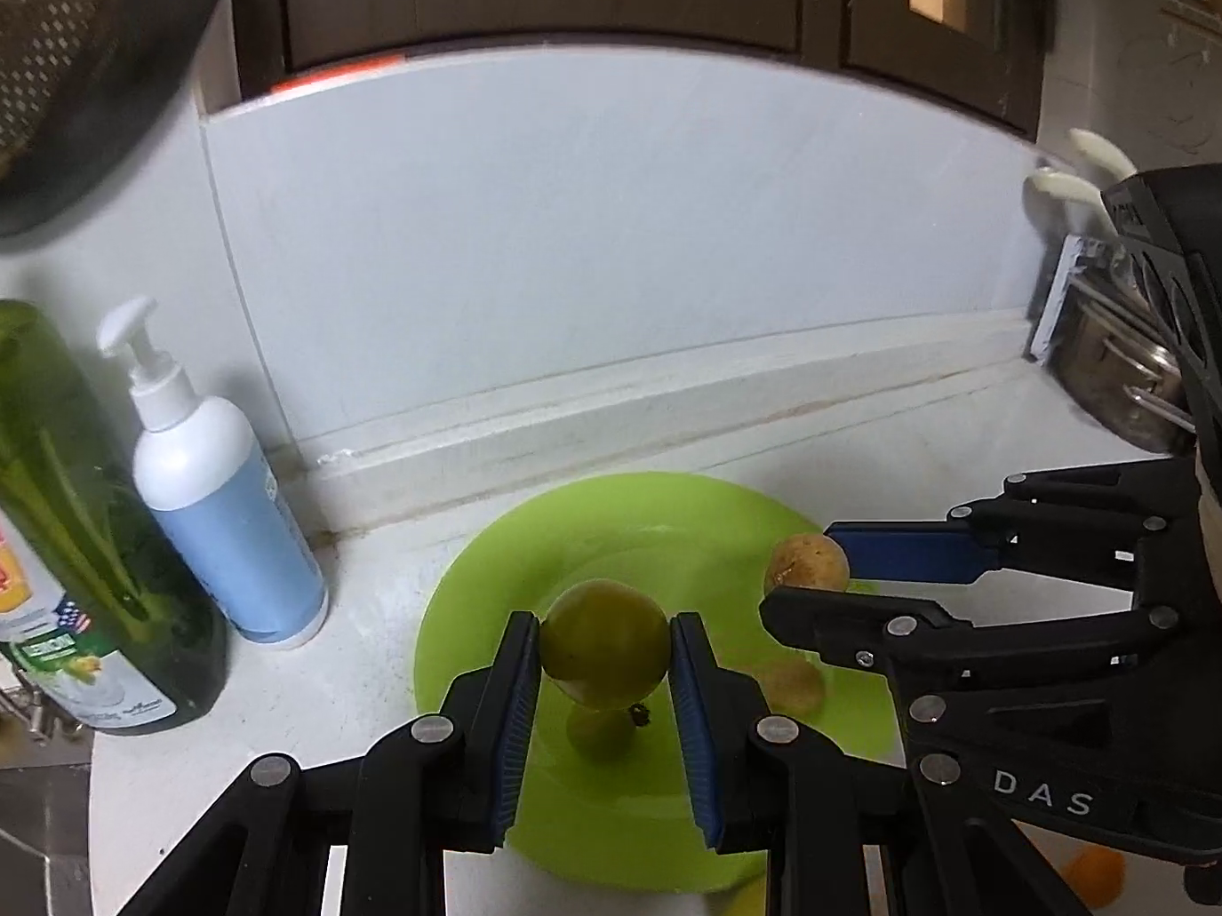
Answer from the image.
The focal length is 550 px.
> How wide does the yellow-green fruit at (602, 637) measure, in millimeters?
29
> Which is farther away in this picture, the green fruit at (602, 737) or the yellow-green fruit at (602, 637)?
green fruit
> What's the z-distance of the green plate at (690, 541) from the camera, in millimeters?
292
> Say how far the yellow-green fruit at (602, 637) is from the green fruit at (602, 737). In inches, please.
4
